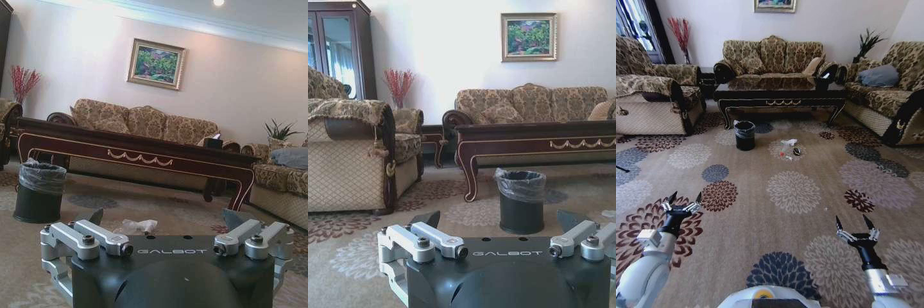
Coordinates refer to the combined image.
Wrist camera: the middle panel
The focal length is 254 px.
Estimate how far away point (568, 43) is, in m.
3.589
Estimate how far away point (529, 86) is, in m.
3.458
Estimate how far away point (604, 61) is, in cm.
363.9
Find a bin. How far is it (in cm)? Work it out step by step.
Pixel: (522, 201)
Edge pixels: (500, 200), (543, 202)
Size in the image = √((543 − 500)² + (202 − 200)²) = 43 px
True size ≈ 20.9 cm
Distance = focal length × true size / size in the image = 254 × 20.9 / 43 = 123.5 cm
